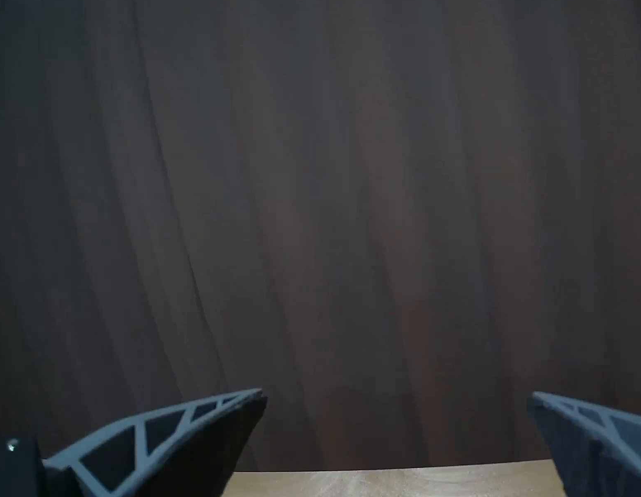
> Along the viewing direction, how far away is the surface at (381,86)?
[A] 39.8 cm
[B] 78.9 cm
[B] 78.9 cm
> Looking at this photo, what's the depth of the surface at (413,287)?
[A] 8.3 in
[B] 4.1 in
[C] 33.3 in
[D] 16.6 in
[C] 33.3 in
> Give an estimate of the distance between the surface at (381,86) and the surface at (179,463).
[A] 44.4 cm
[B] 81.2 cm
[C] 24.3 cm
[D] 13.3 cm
[B] 81.2 cm
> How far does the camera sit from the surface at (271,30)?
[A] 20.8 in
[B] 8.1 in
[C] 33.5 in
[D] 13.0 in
[C] 33.5 in
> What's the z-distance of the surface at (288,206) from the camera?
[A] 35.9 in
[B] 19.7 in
[A] 35.9 in
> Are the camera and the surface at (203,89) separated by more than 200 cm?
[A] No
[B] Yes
[A] No
